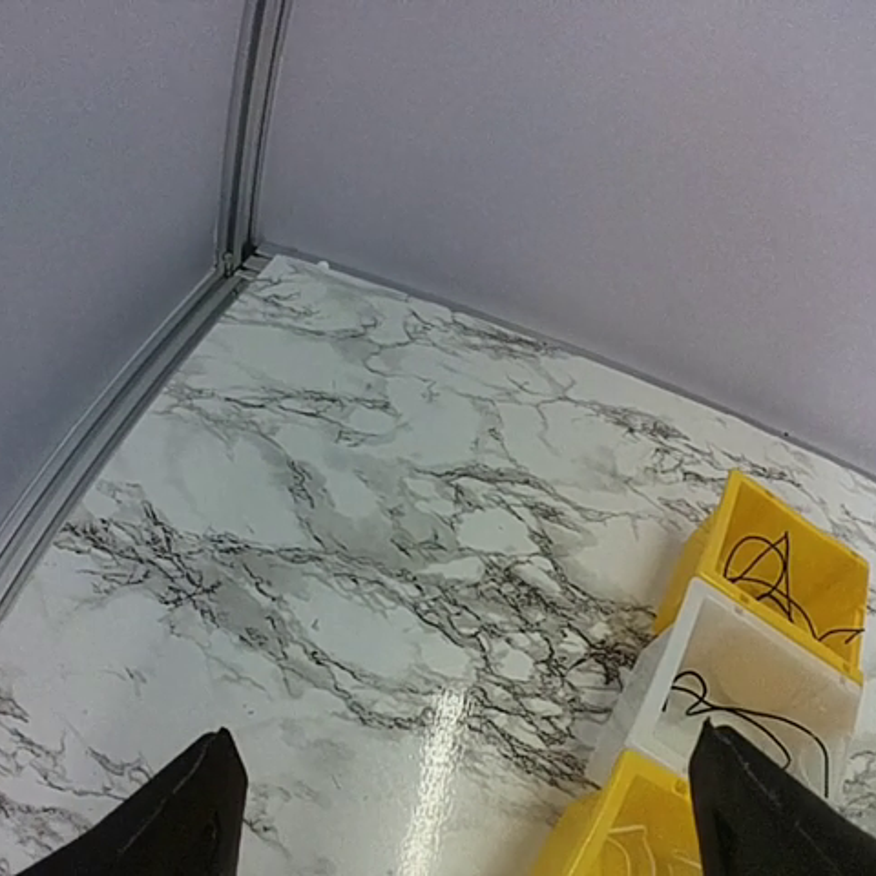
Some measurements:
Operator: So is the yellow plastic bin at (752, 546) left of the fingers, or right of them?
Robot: right
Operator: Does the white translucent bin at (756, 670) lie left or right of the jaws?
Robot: right
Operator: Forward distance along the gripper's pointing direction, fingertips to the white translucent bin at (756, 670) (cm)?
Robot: 18.9 cm
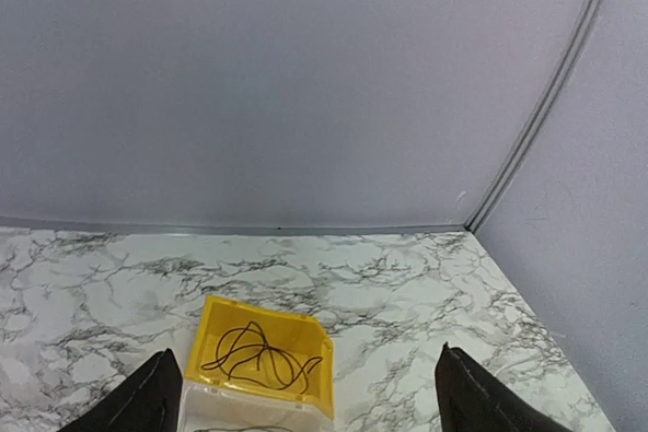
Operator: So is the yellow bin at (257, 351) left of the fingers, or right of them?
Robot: left
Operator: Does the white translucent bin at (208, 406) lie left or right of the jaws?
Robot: left
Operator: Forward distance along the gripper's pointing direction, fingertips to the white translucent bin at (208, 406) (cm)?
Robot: 14.4 cm
